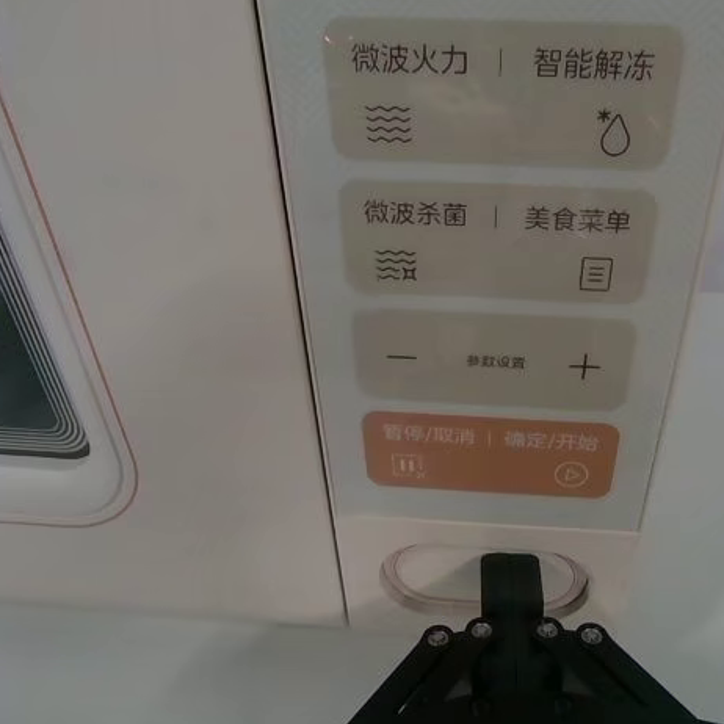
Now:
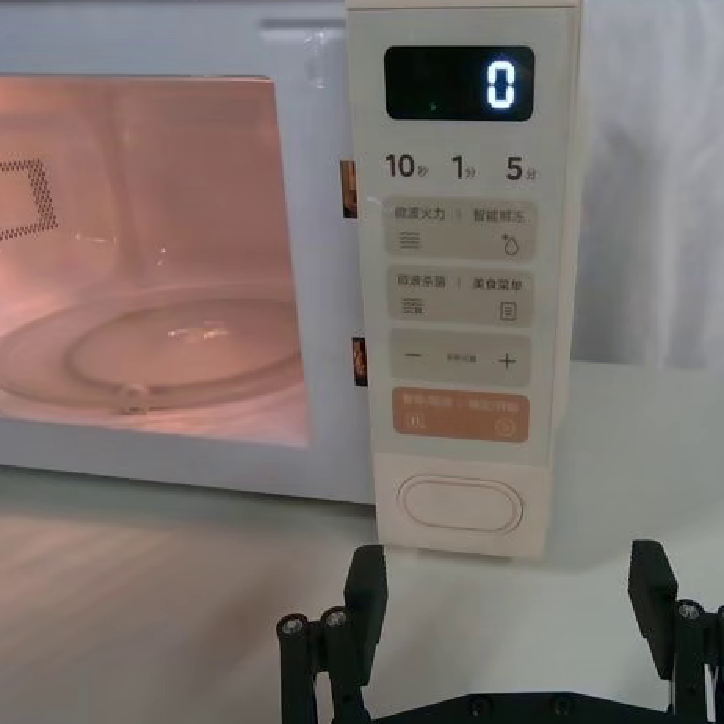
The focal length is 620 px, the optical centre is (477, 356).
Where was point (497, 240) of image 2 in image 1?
[585, 123]
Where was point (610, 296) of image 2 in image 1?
hidden
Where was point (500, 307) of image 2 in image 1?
[580, 267]
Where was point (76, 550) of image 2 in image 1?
out of view
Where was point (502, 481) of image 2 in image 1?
[557, 551]
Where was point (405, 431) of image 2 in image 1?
[388, 482]
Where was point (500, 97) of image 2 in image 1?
out of view
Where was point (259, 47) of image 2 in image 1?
out of view
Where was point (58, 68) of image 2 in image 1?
out of view
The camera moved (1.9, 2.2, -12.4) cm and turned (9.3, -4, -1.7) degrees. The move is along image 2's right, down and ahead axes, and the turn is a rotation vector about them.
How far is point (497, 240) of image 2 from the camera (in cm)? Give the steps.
Match in image 1: (585, 123)
Lens distortion: small
Corrected for the turn = (585, 123) rotated by (-9.3, 4, 1.7) degrees = (630, 233)
Shift in x = 630 - 497 = 133 px
Pixels from centre = 630 - 477 = 153 px
Depth = (focal length · move right - pixels from centre · move ahead) / shift = (620 · 1.9 - 153 · (-12.4)) / 133 = (1178 - (-1897.2)) / 133 = 3075.2 / 133 = 23.1 cm
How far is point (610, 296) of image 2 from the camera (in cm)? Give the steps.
Match in image 1: hidden, so can't triangulate
Depth ≈ 59.9 cm
